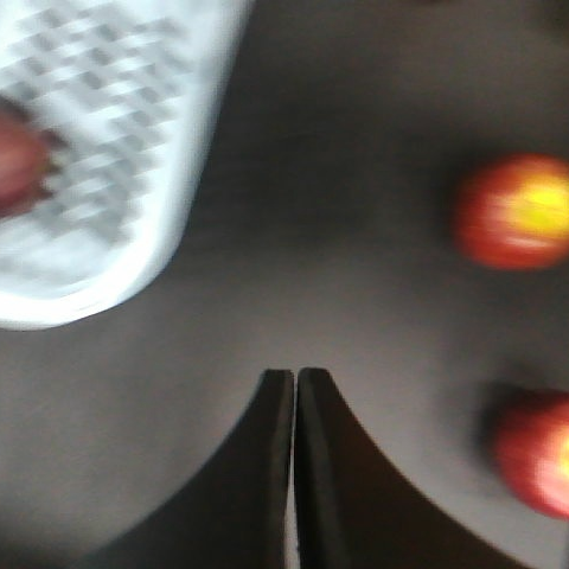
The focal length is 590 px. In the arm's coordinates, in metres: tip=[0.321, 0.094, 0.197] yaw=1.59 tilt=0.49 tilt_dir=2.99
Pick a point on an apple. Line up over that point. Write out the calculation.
Apple: pixel (567, 455)
Going straight down, the gripper lands at: (247, 356)
Offset right in the image ≈ 0.188 m
Offset up in the image ≈ -0.052 m
Image right, in the arm's axes = (cos(yaw), sin(yaw)) = (cos(1.59), sin(1.59)) = (-0.019, 1.000)
Image up, in the arm's axes = (-sin(yaw), cos(yaw)) = (-1.000, -0.019)
Move = offset right · image right + offset up · image up = 0.188 · (-0.019, 1.000) + (-0.052) · (-1.000, -0.019) = (0.048, 0.189) m
New position = tip + move = (0.321, 0.094) + (0.048, 0.189) = (0.369, 0.283) m
Length of the move = √(0.048² + 0.189²) = 0.195 m
Lined up already (within 0.02 m)? 0.195 ≥ 0.02, so no
